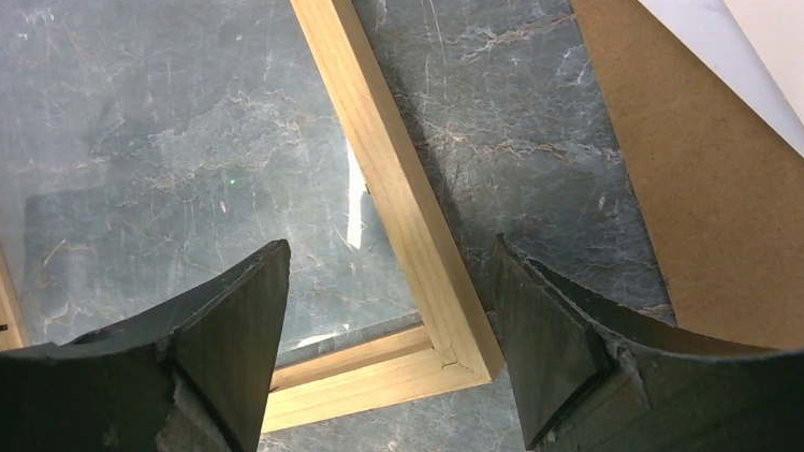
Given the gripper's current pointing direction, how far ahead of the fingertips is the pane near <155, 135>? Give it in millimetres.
87
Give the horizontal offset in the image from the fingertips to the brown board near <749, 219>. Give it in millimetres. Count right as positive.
+94
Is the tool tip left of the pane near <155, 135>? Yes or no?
No.
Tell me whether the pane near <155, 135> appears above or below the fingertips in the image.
Above.
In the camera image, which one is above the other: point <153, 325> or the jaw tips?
The jaw tips.
